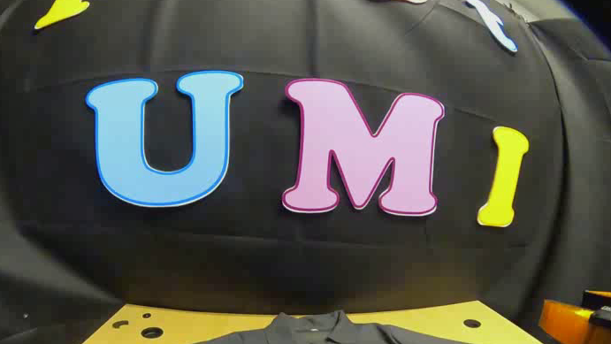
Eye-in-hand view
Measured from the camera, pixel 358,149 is 55.7 cm away.
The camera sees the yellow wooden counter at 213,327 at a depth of 51.9 cm.
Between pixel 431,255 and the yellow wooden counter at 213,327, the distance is 56.0 cm.
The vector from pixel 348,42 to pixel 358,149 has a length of 26.6 cm.
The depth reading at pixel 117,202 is 50.2 cm.
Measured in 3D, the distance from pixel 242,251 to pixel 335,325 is 28.9 cm.
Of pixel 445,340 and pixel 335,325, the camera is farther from pixel 335,325.
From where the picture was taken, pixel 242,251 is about 56.1 cm away.
